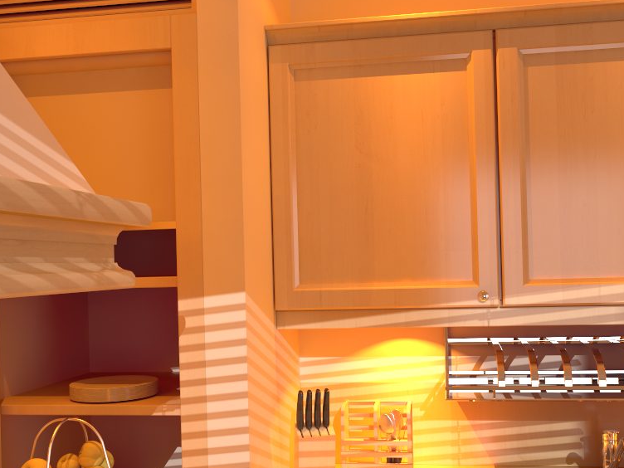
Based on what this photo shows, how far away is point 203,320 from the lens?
5.67ft

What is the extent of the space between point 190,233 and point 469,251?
710 millimetres

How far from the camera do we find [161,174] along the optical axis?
1832 millimetres

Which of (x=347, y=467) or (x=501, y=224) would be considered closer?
(x=501, y=224)

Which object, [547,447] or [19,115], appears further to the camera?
[547,447]

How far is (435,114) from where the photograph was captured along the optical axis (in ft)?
6.31

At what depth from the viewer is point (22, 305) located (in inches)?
81.3

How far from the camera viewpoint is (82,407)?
182 cm

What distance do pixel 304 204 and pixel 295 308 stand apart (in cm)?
28

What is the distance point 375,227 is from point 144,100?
0.66m

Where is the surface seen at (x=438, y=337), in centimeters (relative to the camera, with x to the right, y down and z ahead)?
(38, 31, 221)

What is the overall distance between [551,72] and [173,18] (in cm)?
95

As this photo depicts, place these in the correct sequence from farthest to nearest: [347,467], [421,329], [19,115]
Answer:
[421,329]
[347,467]
[19,115]

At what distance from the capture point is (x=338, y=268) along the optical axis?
6.41ft

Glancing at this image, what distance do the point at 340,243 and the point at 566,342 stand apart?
2.48ft

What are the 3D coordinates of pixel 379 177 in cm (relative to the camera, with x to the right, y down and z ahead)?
(18, -15, 194)

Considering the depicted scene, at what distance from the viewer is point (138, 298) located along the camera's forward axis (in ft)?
7.86

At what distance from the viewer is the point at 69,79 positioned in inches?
74.3

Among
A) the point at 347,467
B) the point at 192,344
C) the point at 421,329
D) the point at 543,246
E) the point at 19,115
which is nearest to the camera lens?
the point at 19,115

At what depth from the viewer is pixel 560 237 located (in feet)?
6.08

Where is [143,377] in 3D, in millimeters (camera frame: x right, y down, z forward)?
(-453, 389, 1994)

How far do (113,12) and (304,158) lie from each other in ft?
1.94
